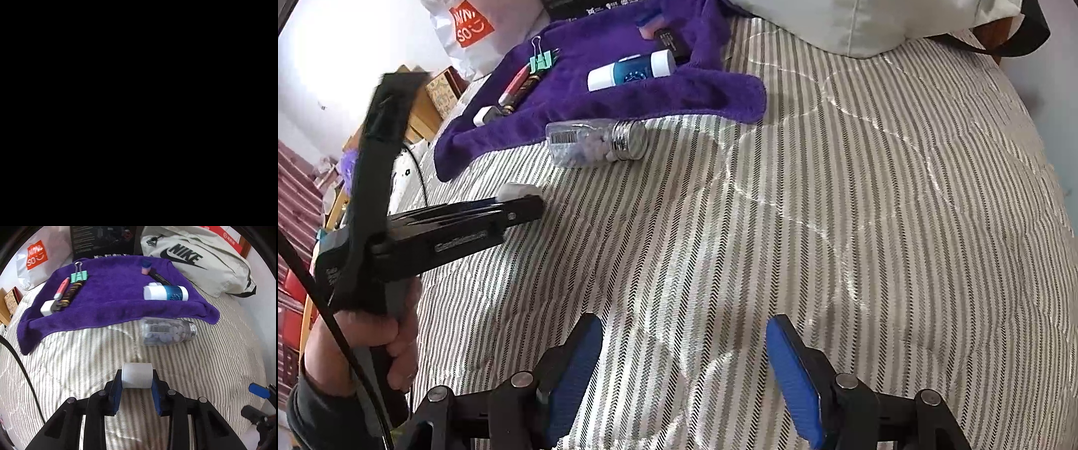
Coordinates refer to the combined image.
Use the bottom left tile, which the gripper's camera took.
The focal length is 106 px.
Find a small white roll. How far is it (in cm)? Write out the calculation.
Position in the image: (137, 375)
Opposite edges: (121, 375), (152, 375)
Apparent span = 152 − 121 = 31 px
Real span ≈ 3.1 cm
Depth = focal length × real span ÷ apparent span = 106 × 3.1 ÷ 31 = 10.6 cm
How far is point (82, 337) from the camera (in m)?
0.145
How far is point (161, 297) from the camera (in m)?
0.150
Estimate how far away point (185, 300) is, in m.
0.163
